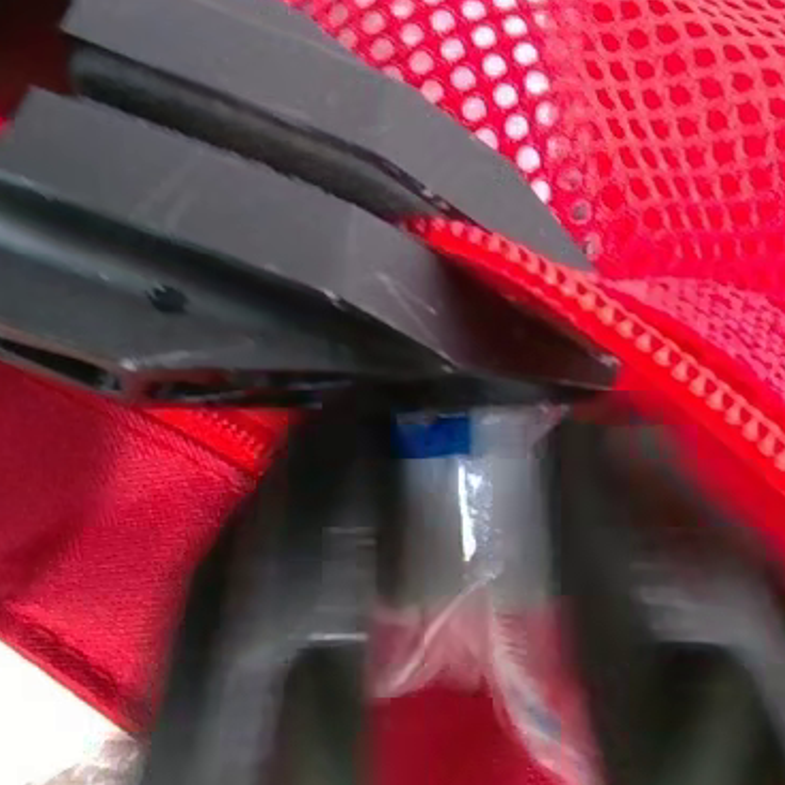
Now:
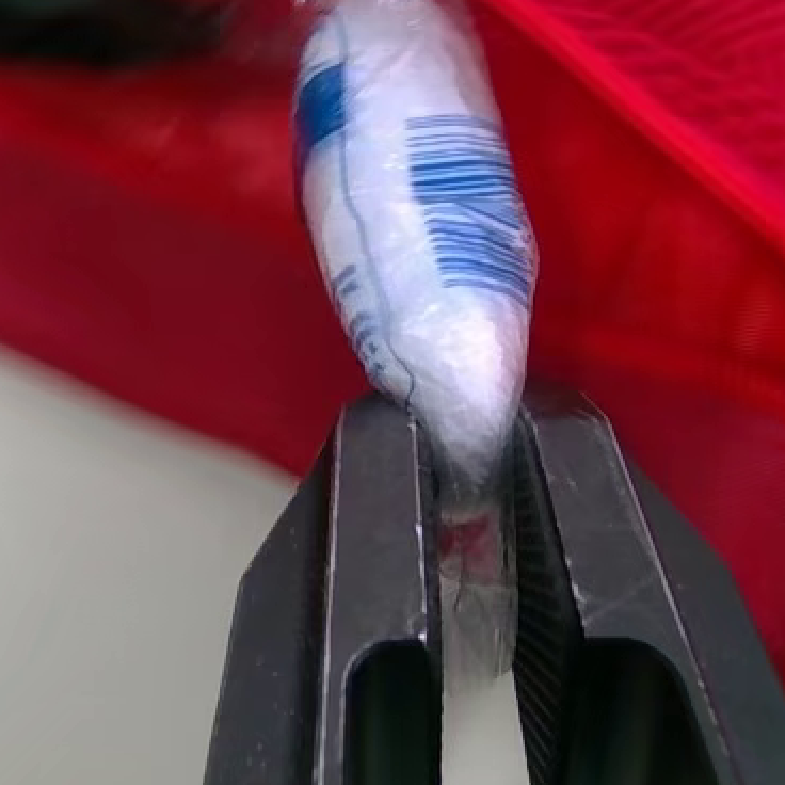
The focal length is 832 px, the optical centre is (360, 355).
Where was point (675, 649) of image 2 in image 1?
on the gripper
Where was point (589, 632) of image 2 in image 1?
on the gripper
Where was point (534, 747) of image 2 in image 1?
on the gripper
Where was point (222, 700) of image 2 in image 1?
on the gripper
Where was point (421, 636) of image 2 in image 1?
on the gripper
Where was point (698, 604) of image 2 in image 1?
on the gripper
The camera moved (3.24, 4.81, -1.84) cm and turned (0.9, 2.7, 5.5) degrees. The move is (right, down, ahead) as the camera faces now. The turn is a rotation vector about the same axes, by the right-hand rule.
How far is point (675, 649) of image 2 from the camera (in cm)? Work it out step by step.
Same point in image 1: it moves with the camera, so can't triangulate
Depth by eye ≈ 5.8 cm
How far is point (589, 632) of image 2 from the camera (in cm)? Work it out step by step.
Same point in image 1: it moves with the camera, so can't triangulate
Depth by eye ≈ 5.9 cm
